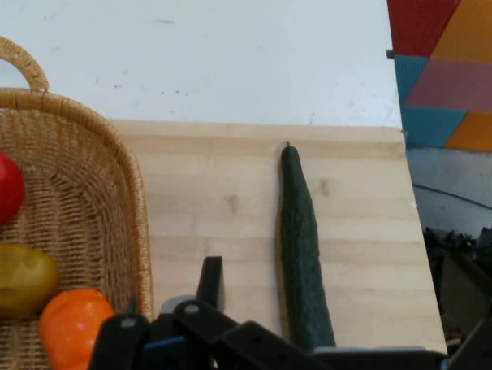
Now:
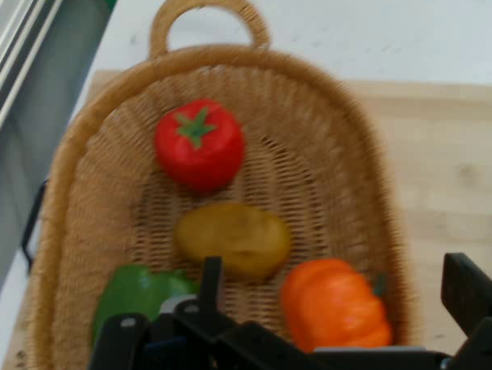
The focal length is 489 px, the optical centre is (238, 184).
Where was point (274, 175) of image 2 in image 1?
[59, 212]
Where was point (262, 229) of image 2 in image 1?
[23, 265]
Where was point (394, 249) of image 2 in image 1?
[140, 273]
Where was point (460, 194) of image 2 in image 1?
[226, 222]
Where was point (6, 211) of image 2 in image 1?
out of view
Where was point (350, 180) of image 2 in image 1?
[124, 213]
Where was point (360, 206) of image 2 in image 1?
[129, 238]
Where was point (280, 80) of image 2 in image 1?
[62, 122]
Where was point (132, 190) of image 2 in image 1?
out of view
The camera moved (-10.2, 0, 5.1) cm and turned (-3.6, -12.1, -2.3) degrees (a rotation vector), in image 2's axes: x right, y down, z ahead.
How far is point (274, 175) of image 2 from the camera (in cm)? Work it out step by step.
Match in image 1: (59, 212)
Lens distortion: small
Corrected for the turn = (59, 212) rotated by (3.6, 12.1, 2.3) degrees = (169, 176)
Disparity in x = 169 - 274 = -105 px
Pixels from centre = 169 - 238 = -69 px
Depth = (focal length * move right - pixels from centre * move ahead) / disparity = (489 * (-10.2) - (-69) * 5.1) / (-105) = (-4987.8 - (-351.9)) / (-105) = -4635.9 / (-105) = 44.2 cm
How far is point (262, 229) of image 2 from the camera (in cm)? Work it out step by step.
Match in image 1: (23, 265)
Lens distortion: small
Corrected for the turn = (23, 265) rotated by (3.6, 12.1, 2.3) degrees = (136, 223)
Disparity in x = 136 - 262 = -126 px
Pixels from centre = 136 - 238 = -102 px
Depth = (focal length * move right - pixels from centre * move ahead) / disparity = (489 * (-10.2) - (-102) * 5.1) / (-126) = (-4987.8 - (-520.2)) / (-126) = -4467.6 / (-126) = 35.5 cm
